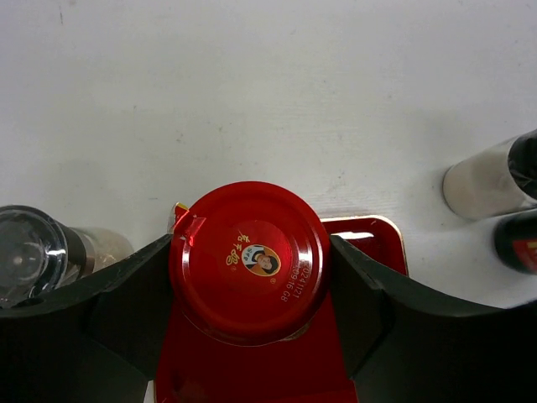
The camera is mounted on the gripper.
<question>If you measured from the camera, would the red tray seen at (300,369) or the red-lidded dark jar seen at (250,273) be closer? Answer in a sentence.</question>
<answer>Of the red tray seen at (300,369) and the red-lidded dark jar seen at (250,273), nearest the camera position is the red-lidded dark jar.</answer>
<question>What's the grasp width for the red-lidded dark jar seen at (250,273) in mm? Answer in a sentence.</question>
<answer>Width-wise, the red-lidded dark jar seen at (250,273) comes in at 63 mm.</answer>
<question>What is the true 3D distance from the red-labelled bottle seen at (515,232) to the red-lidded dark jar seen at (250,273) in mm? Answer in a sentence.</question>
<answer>The distance of the red-labelled bottle seen at (515,232) from the red-lidded dark jar seen at (250,273) is about 316 mm.</answer>
